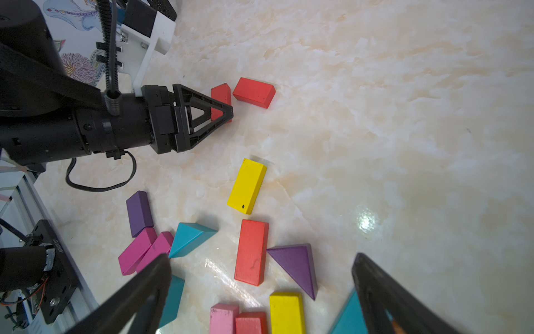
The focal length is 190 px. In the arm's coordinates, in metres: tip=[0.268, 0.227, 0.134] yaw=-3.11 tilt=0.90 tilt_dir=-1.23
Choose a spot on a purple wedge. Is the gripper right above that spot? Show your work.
Purple wedge: pixel (294, 263)
Spot straight below the gripper: (296, 254)
Error right in the picture ≈ -0.002 m
Error up in the picture ≈ -0.008 m
Picture right, in the arm's axes = (cos(yaw), sin(yaw)) = (cos(-3.11), sin(-3.11)) = (-1.000, -0.032)
Picture up, in the arm's axes = (-sin(yaw), cos(yaw)) = (0.032, -1.000)
Move = error right · picture right + error up · picture up = -0.002 · (-1.000, -0.032) + (-0.008) · (0.032, -1.000) = (0.002, 0.008) m
New position = tip + move = (0.268, 0.227) + (0.002, 0.008) = (0.270, 0.235) m
Length of the move = √(0.002² + 0.008²) = 0.008 m
Lined up (within 0.02 m)? 0.008 < 0.02, so yes
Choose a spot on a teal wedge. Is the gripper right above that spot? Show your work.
Teal wedge: pixel (187, 237)
Spot straight below the gripper: (296, 254)
Error right in the picture ≈ -0.133 m
Error up in the picture ≈ 0.013 m
Picture right, in the arm's axes = (cos(yaw), sin(yaw)) = (cos(-3.11), sin(-3.11)) = (-1.000, -0.032)
Picture up, in the arm's axes = (-sin(yaw), cos(yaw)) = (0.032, -1.000)
Move = error right · picture right + error up · picture up = -0.133 · (-1.000, -0.032) + 0.013 · (0.032, -1.000) = (0.133, -0.009) m
New position = tip + move = (0.268, 0.227) + (0.133, -0.009) = (0.401, 0.218) m
Length of the move = √(0.133² + (-0.009)²) = 0.133 m
Lined up (within 0.02 m)? 0.133 ≥ 0.02, so no
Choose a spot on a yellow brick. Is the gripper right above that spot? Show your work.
Yellow brick: pixel (247, 185)
Spot straight below the gripper: (296, 254)
Error right in the picture ≈ -0.059 m
Error up in the picture ≈ 0.070 m
Picture right, in the arm's axes = (cos(yaw), sin(yaw)) = (cos(-3.11), sin(-3.11)) = (-1.000, -0.032)
Picture up, in the arm's axes = (-sin(yaw), cos(yaw)) = (0.032, -1.000)
Move = error right · picture right + error up · picture up = -0.059 · (-1.000, -0.032) + 0.070 · (0.032, -1.000) = (0.061, -0.068) m
New position = tip + move = (0.268, 0.227) + (0.061, -0.068) = (0.329, 0.159) m
Length of the move = √(0.061² + (-0.068)²) = 0.091 m
Lined up (within 0.02 m)? 0.091 ≥ 0.02, so no
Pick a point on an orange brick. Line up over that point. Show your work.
Orange brick: pixel (251, 251)
Spot straight below the gripper: (296, 254)
Error right in the picture ≈ -0.053 m
Error up in the picture ≈ 0.000 m
Picture right, in the arm's axes = (cos(yaw), sin(yaw)) = (cos(-3.11), sin(-3.11)) = (-1.000, -0.032)
Picture up, in the arm's axes = (-sin(yaw), cos(yaw)) = (0.032, -1.000)
Move = error right · picture right + error up · picture up = -0.053 · (-1.000, -0.032) + 0.000 · (0.032, -1.000) = (0.053, 0.002) m
New position = tip + move = (0.268, 0.227) + (0.053, 0.002) = (0.321, 0.229) m
Length of the move = √(0.053² + 0.002²) = 0.053 m
Already lined up (within 0.02 m)? 0.053 ≥ 0.02, so no
